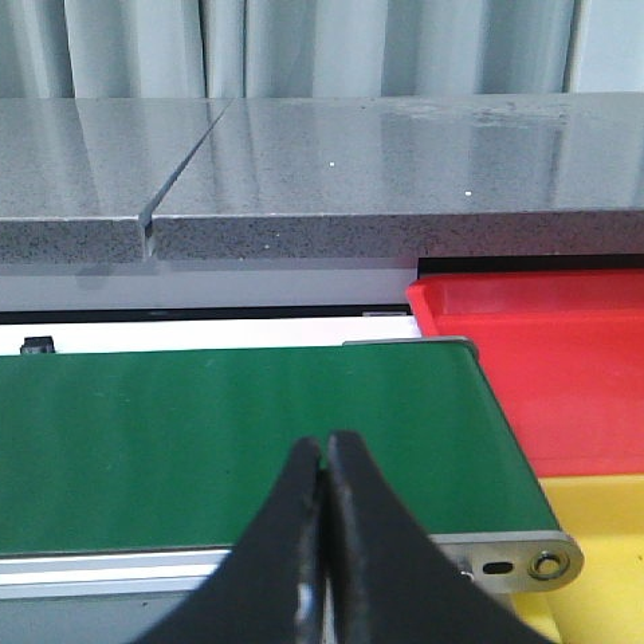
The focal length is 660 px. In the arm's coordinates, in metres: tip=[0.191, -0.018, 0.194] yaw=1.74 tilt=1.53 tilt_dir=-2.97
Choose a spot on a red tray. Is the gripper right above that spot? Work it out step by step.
Red tray: at (620, 369)
Spot straight below the gripper: below the picture
Error right in the picture ~ 0.214 m
Error up in the picture ~ 0.335 m
Picture right, in the arm's axes = (cos(yaw), sin(yaw)) = (cos(1.74), sin(1.74)) = (-0.168, 0.986)
Picture up, in the arm's axes = (-sin(yaw), cos(yaw)) = (-0.986, -0.168)
Move = error right * picture right + error up * picture up = 0.214 * (-0.168, 0.986) + 0.335 * (-0.986, -0.168) = (-0.366, 0.155) m
Target = tip + move = (0.191, -0.018) + (-0.366, 0.155) = (-0.175, 0.137) m
Distance to move = sqrt((-0.366)**2 + 0.155**2) = 0.397 m
Lined up (within 0.02 m)? 0.397 >= 0.02, so no
